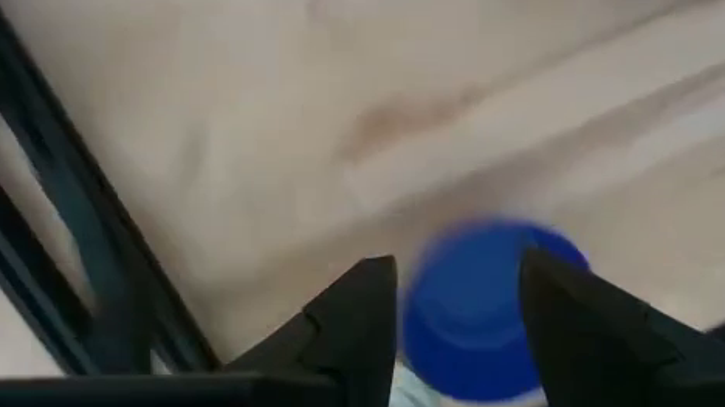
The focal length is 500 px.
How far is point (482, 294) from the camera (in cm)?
33.1
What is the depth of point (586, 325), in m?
0.07
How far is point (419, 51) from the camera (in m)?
0.29
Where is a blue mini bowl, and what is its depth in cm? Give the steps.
Location: (467, 348)
Edges: (448, 395), (521, 221)
Size in the image = sqrt((521 - 448)**2 + (395 - 221)**2) = 189 px
True size ~ 12.3 cm
Depth = focal length * true size / size in the image = 500 * 12.3 / 189 = 32.5 cm
